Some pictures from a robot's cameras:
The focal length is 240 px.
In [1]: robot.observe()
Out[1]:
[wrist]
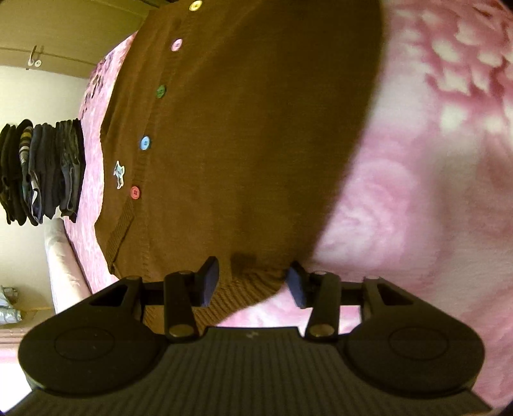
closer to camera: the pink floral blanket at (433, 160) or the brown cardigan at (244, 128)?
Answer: The pink floral blanket is nearer.
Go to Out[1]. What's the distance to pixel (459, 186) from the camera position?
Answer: It's about 0.073 m away.
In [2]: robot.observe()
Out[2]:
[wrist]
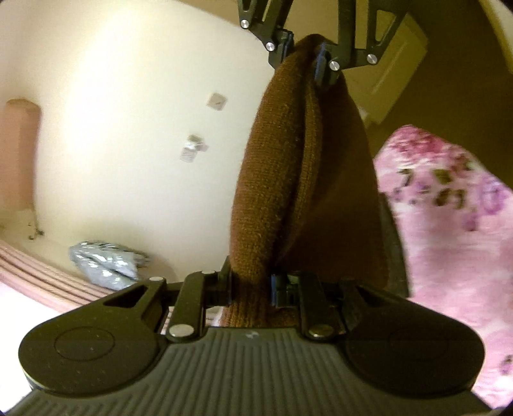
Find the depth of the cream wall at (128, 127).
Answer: 1.200 m.
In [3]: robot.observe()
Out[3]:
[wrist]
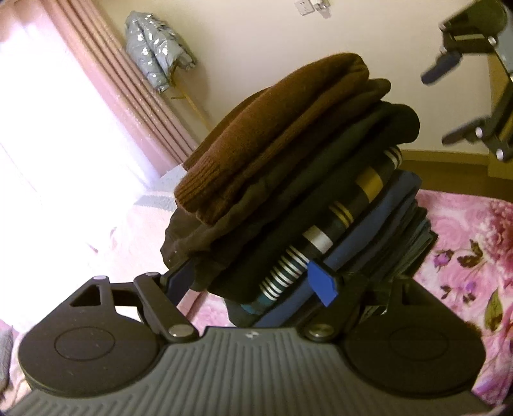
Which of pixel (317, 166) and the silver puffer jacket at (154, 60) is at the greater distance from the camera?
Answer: Farther: the silver puffer jacket at (154, 60)
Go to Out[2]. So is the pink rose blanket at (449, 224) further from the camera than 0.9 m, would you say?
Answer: No
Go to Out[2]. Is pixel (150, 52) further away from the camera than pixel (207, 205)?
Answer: No
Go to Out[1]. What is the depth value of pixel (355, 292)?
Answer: The depth is 0.087 m.
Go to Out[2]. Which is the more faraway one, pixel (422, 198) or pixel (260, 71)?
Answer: pixel (260, 71)
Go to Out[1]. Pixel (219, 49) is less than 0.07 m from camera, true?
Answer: No
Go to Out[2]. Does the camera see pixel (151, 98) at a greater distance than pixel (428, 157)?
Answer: Yes
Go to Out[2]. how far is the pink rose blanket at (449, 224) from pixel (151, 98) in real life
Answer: Estimated: 1.461 m.
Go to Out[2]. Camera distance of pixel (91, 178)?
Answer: Estimated at 1.258 m.
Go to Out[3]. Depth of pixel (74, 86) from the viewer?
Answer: I'd estimate 0.933 m.
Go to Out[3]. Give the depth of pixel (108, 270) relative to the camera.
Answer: 0.902 m, roughly.
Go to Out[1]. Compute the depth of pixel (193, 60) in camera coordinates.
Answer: It's about 0.180 m away.
